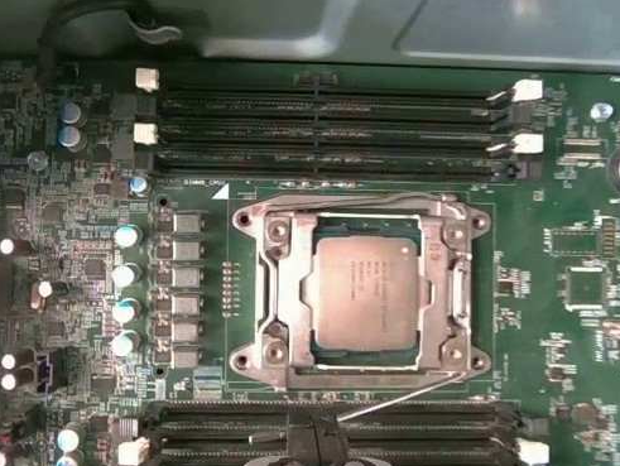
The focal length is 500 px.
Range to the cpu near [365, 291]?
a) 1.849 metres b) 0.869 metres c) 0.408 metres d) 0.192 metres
d)

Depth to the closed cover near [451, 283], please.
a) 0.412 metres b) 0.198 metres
b)

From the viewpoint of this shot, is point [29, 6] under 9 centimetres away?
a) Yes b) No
b)

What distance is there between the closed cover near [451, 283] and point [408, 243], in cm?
2.4 centimetres

